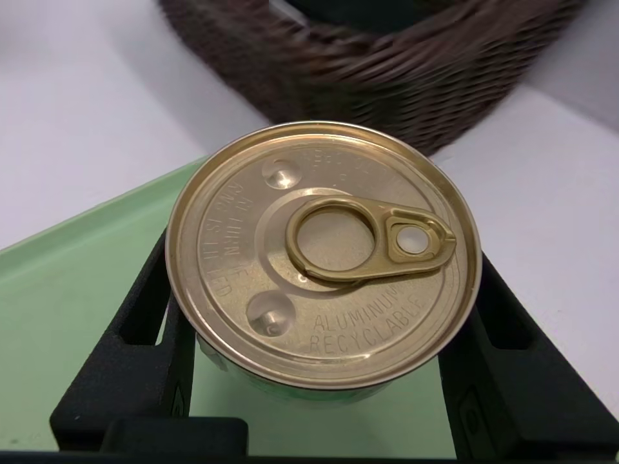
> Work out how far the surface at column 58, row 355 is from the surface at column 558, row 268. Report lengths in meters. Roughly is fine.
Roughly 0.23 meters in a straight line.
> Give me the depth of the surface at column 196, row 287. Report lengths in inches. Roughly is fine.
The camera is 3 inches from the surface at column 196, row 287.
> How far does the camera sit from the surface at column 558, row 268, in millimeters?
The depth is 210 millimeters.
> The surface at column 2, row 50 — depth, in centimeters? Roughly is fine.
About 35 centimeters.
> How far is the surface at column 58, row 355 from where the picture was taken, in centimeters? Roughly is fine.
Looks like 17 centimeters.
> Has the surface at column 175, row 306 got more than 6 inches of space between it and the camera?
Nope
